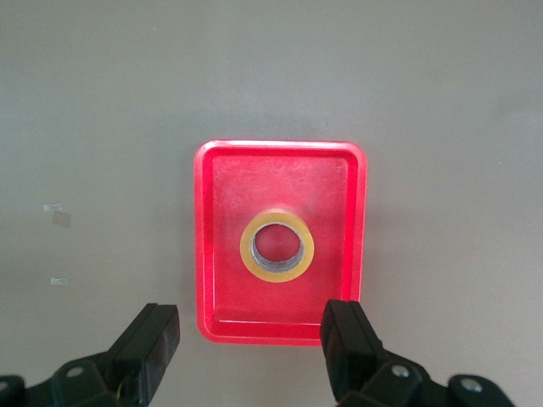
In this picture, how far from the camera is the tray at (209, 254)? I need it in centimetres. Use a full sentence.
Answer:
The estimated depth of the tray at (209, 254) from the camera is 54.1 cm.
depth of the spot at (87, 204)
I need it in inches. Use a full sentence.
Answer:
From the viewpoint of this photo, the spot at (87, 204) is 21.8 in away.
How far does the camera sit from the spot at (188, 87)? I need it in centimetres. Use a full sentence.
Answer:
The spot at (188, 87) is at a depth of 52.1 cm.
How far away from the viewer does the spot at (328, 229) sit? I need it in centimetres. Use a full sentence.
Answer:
The spot at (328, 229) sits 54.1 cm from the camera.
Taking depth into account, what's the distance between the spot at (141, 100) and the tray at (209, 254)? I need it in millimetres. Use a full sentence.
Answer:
From the spot at (141, 100) to the tray at (209, 254) it is 273 mm.
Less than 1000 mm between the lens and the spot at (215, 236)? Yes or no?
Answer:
Yes
